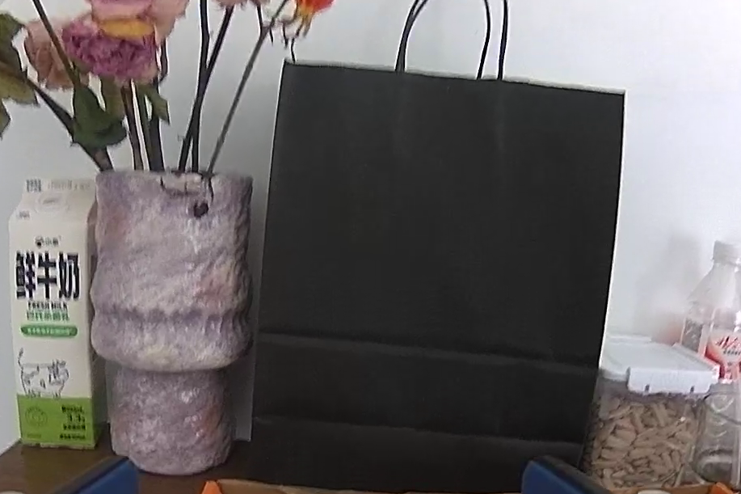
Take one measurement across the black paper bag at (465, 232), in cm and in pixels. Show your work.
Real size ≈ 24.9 cm
Endpoints: (267, 215), (612, 245)
Size in pixels = √((612 − 267)² + (245 − 215)²) = 346 px
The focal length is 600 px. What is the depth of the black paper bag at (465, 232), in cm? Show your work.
Depth = focal length × real size ÷ size in pixels = 600 × 24.9 ÷ 346 = 43.2 cm
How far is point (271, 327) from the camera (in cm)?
44.0
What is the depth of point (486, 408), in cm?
43.5
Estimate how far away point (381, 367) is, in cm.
43.9
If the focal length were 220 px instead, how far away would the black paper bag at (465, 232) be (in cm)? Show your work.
Depth = focal length × real size ÷ size in pixels = 220 × 24.9 ÷ 346 = 15.8 cm
